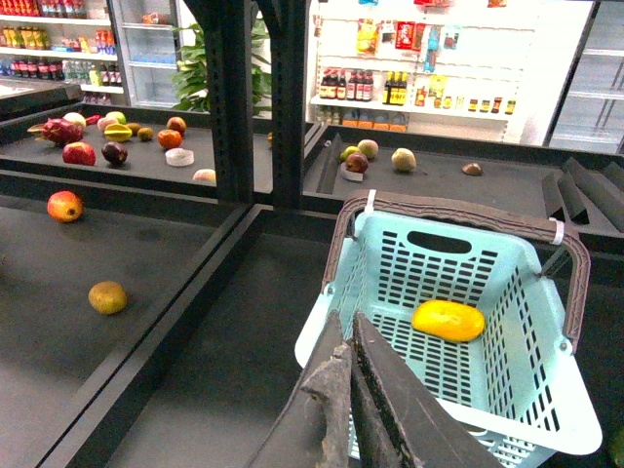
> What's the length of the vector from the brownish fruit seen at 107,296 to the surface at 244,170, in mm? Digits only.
422
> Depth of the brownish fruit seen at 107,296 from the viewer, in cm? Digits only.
68.4
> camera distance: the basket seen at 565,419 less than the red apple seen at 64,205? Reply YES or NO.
YES
